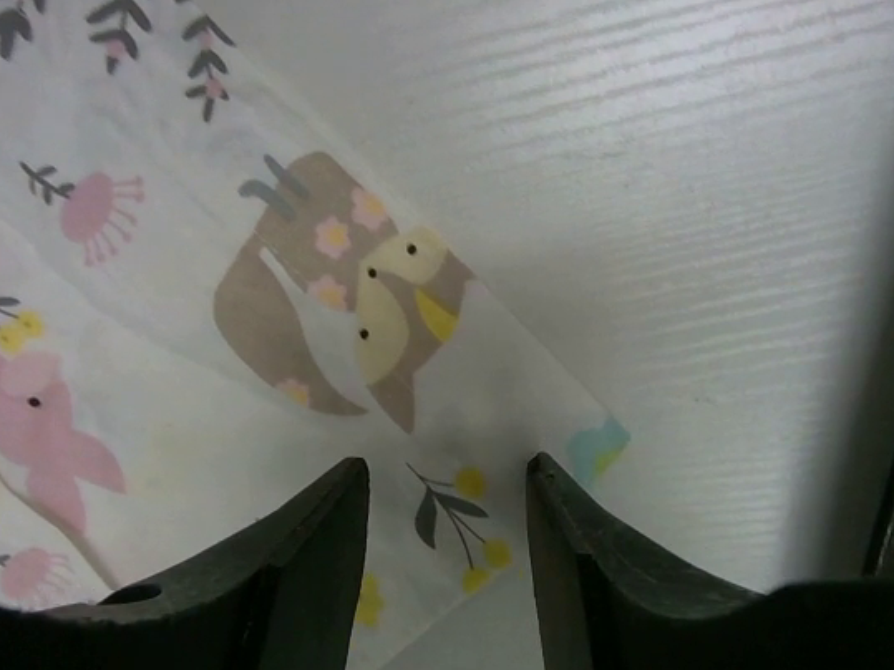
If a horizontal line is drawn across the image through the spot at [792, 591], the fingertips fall above it.
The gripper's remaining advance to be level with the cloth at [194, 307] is 33 millimeters.
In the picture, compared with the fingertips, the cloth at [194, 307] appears higher.
